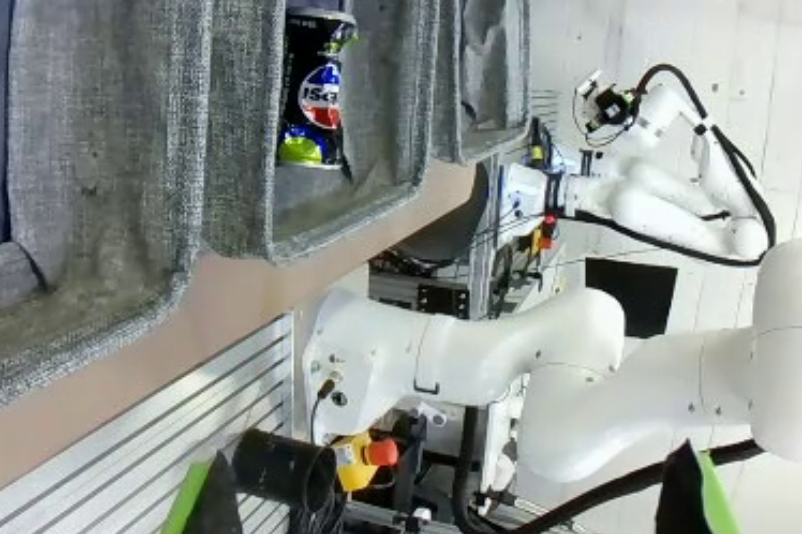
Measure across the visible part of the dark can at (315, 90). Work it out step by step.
Real size ≈ 10.9 cm
Opposite edges: (311, 165), (321, 9)
Size in pixels = √((321 − 311)² + (165 − 9)²) = 156 px
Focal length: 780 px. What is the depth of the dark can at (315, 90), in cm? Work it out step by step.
Depth = focal length × real size / size in pixels = 780 × 10.9 / 156 = 54.5 cm
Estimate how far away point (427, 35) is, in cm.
63.7
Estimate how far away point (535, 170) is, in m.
2.160
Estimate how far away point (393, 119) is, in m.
0.658
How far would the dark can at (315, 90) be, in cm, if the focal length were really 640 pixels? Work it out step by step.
Depth = focal length × real size / size in pixels = 640 × 10.9 / 156 = 44.7 cm
